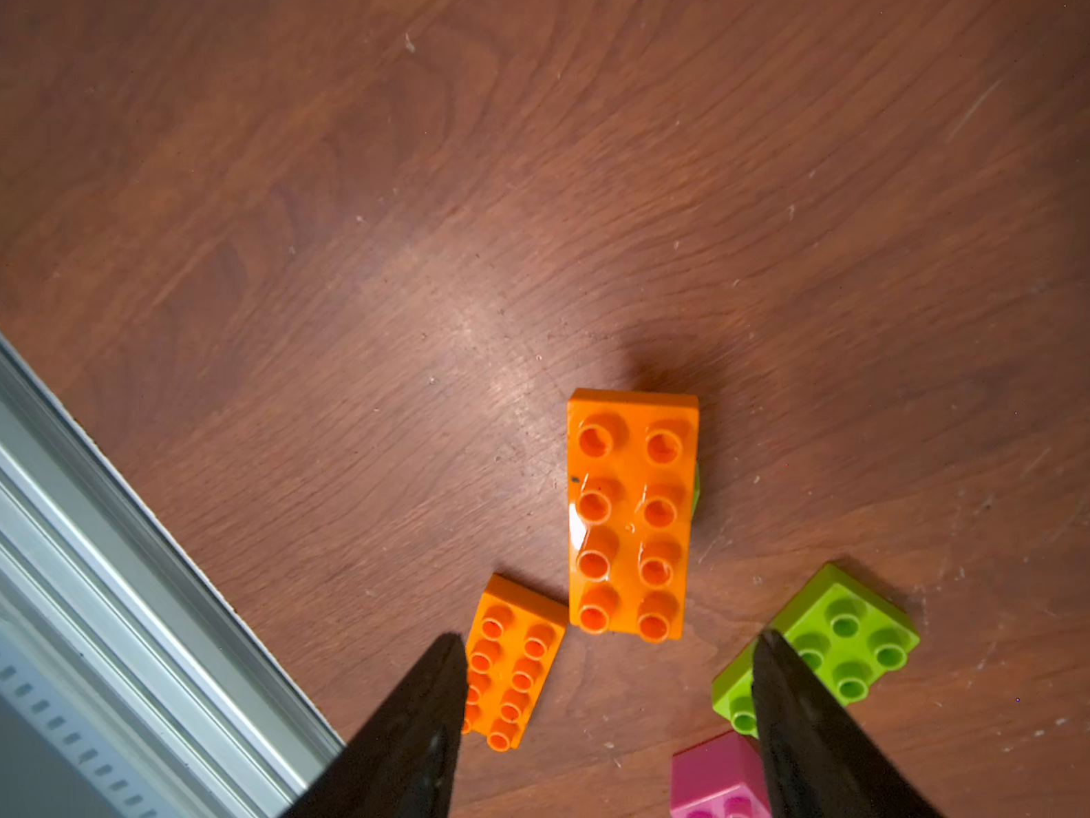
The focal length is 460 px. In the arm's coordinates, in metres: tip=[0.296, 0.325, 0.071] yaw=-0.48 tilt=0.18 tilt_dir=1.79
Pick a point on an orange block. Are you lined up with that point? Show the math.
Orange block: at (629, 513)
Where the gripper would land: (630, 570)
Error right in the picture ≈ 0.000 m
Error up in the picture ≈ 0.016 m
Picture right, in the arm's axes = (cos(yaw), sin(yaw)) = (cos(-0.48), sin(-0.48)) = (0.887, -0.462)
Picture up, in the arm's axes = (-sin(yaw), cos(yaw)) = (0.462, 0.887)
Move = error right × picture right + error up × picture up = 0.000 × (0.887, -0.462) + 0.016 × (0.462, 0.887) = (0.007, 0.014) m
Goal = tip + move = (0.296, 0.325) + (0.007, 0.014) = (0.303, 0.339) m
Distance to move = √(0.007² + 0.014²) = 0.016 m
Lined up (within 0.02 m)? 0.016 < 0.02, so yes
